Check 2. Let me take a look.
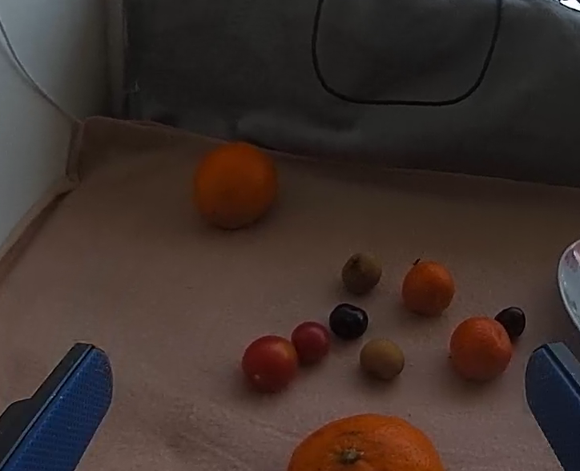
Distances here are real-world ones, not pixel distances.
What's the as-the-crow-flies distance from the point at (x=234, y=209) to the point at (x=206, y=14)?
The 3D distance between the point at (x=234, y=209) and the point at (x=206, y=14) comes to 7.1 inches.
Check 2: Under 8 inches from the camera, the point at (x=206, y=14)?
No.
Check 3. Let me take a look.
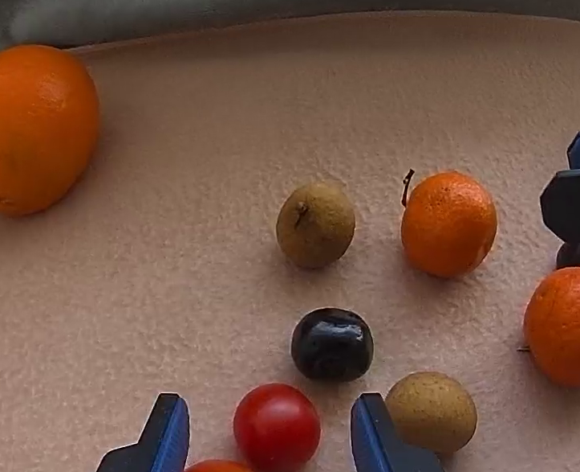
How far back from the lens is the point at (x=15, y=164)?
Seen from the camera, the point at (x=15, y=164) lies at a depth of 6.3 inches.
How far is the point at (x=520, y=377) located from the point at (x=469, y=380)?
The point at (x=520, y=377) and the point at (x=469, y=380) are 0.8 inches apart.
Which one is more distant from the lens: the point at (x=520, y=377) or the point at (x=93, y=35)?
Comparing the point at (x=93, y=35) and the point at (x=520, y=377), the more distant object is the point at (x=93, y=35).
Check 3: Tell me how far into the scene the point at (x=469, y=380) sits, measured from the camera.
The z-distance from the camera to the point at (x=469, y=380) is 5.9 inches.
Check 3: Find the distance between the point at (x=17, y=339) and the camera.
Measured from the camera, the point at (x=17, y=339) is 5.8 inches away.
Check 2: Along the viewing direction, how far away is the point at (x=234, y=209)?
The distance between the camera and the point at (x=234, y=209) comes out to 14.8 inches.
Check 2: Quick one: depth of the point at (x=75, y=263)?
Relative to the camera, the point at (x=75, y=263) sits at a depth of 13.4 inches.
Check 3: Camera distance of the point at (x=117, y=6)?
The depth of the point at (x=117, y=6) is 9.0 inches.
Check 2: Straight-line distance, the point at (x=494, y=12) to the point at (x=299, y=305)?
From the point at (x=494, y=12) to the point at (x=299, y=305) it is 11.6 inches.
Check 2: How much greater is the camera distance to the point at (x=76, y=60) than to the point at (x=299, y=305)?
The distance from the camera to the point at (x=76, y=60) exceeds that to the point at (x=299, y=305) by 2.3 inches.
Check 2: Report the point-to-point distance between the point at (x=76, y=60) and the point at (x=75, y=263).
Measured in 3D, the distance from the point at (x=76, y=60) to the point at (x=75, y=263) is 7.2 inches.
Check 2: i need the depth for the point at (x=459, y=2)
From the lens, the point at (x=459, y=2) is about 14.3 inches away.
